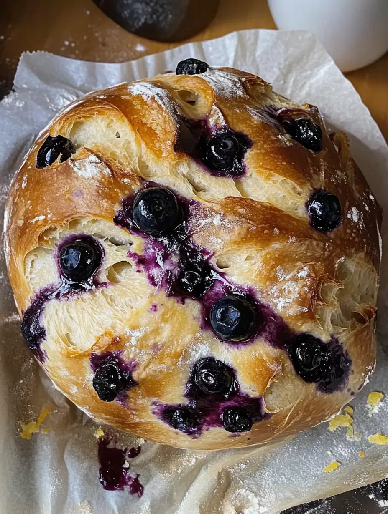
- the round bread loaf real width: 7 inches.
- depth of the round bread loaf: 14 inches.
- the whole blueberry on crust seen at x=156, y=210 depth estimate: 14 inches.
